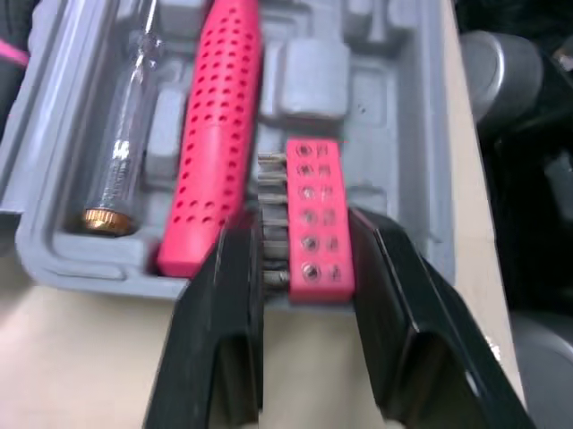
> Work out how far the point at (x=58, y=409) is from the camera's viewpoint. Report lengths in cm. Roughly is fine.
Roughly 10cm
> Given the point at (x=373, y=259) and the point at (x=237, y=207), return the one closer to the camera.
The point at (x=373, y=259)
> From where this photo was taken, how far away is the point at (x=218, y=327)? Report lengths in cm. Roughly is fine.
Roughly 6cm
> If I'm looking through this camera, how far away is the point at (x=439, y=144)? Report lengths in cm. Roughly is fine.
Roughly 11cm
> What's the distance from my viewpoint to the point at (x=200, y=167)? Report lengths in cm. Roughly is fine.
Roughly 10cm
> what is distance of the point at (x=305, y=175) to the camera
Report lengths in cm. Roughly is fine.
Roughly 10cm
